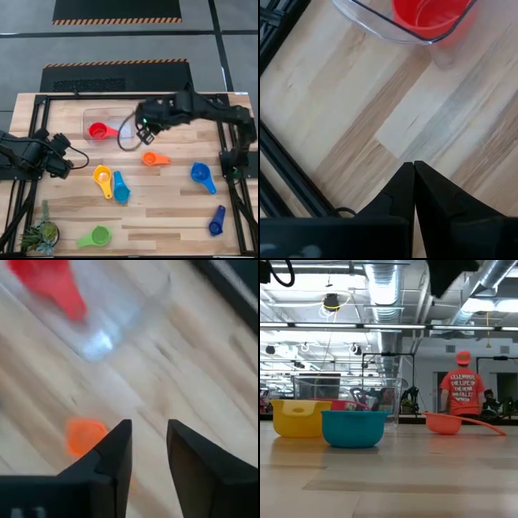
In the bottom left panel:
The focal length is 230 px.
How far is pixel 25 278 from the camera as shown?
34.7cm

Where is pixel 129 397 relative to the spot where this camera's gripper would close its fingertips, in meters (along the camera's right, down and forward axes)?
(-0.010, -0.006, 0.271)

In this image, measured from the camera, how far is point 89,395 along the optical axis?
373 mm

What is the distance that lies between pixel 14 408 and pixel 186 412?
0.908 feet

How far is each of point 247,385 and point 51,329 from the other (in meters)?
0.34

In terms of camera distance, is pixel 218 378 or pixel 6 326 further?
pixel 218 378

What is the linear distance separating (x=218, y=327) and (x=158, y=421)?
0.20 metres

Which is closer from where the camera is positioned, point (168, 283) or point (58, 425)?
point (58, 425)

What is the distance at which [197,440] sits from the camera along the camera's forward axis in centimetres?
8.2

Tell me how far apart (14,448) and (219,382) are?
1.151 feet

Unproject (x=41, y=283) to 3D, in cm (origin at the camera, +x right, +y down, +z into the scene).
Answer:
(-13.5, -16.3, 35.7)

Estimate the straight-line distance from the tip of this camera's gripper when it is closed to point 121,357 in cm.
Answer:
28.4

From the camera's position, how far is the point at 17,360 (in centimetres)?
36.4

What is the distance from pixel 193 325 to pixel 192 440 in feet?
1.17

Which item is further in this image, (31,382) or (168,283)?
(168,283)

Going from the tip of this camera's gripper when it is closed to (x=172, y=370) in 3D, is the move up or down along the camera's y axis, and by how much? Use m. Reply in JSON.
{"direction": "up", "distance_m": 0.050}

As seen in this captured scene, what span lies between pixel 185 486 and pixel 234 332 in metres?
0.39

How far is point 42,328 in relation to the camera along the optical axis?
0.37 meters

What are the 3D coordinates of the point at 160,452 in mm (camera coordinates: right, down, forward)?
(52, 104, 379)

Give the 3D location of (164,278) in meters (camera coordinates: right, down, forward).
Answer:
(0.063, -0.192, 0.403)

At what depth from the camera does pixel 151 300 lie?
397 millimetres

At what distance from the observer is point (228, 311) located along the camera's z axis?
412 millimetres

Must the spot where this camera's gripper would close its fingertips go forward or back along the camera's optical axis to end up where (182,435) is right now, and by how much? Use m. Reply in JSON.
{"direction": "back", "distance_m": 0.023}

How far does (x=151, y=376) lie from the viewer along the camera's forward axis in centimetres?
38.7

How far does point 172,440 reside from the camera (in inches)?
3.71
